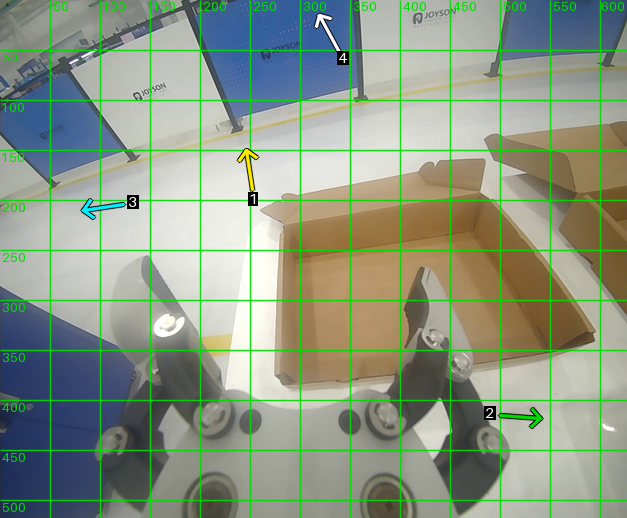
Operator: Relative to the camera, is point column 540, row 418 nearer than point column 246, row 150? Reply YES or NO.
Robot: YES.
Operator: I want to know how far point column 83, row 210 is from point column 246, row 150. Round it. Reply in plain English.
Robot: Straight-line distance, point column 83, row 210 to point column 246, row 150: 2.0 meters.
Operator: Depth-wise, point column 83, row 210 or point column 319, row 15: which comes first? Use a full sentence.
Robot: In the comparison between point column 83, row 210 and point column 319, row 15, the closer to the camera is point column 319, row 15.
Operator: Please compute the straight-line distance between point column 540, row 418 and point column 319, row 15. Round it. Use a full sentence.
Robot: The vector from point column 540, row 418 to point column 319, row 15 has a length of 3.1 meters.
